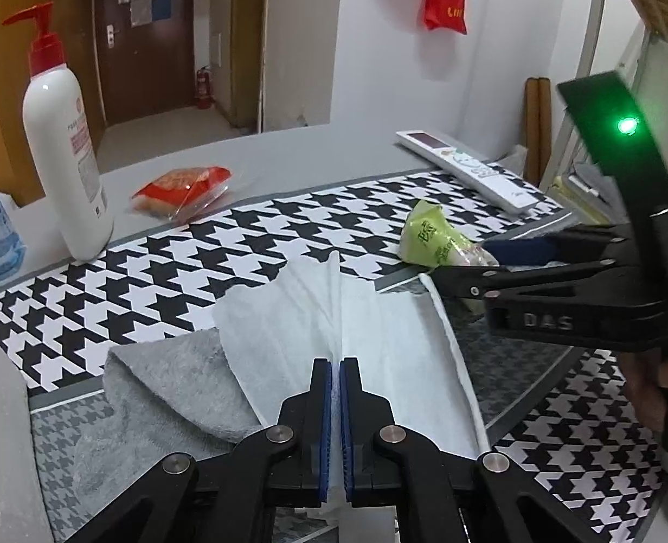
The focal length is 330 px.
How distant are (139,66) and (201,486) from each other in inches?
149.30

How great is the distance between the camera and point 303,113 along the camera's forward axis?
4.656 ft

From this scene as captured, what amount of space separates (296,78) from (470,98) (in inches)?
35.29

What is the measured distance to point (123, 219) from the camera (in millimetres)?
250

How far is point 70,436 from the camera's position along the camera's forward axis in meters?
0.12

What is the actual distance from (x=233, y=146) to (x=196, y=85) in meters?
3.38

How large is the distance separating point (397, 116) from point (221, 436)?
4.910 ft

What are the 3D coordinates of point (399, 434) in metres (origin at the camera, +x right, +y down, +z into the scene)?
(0.016, 0.040, 0.075)

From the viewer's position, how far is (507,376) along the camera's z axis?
166mm

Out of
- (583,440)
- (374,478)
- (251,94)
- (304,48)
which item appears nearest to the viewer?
(374,478)

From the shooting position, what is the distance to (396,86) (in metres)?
1.25

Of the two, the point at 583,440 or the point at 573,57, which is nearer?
the point at 583,440

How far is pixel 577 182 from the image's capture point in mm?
1097

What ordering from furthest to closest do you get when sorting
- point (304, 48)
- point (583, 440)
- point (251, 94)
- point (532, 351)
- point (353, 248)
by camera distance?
point (251, 94)
point (304, 48)
point (353, 248)
point (532, 351)
point (583, 440)

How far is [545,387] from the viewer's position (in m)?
0.16

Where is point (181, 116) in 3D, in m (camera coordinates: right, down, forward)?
(-1.512, -1.552, 2.818)

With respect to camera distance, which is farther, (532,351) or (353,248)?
(353,248)

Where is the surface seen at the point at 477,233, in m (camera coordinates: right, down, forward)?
(0.125, -0.033, 0.270)

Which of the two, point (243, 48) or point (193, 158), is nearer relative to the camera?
point (193, 158)

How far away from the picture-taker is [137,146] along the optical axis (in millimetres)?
2251

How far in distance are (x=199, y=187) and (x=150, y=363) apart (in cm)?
15.9

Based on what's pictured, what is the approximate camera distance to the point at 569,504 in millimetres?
105

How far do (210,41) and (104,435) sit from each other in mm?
3676
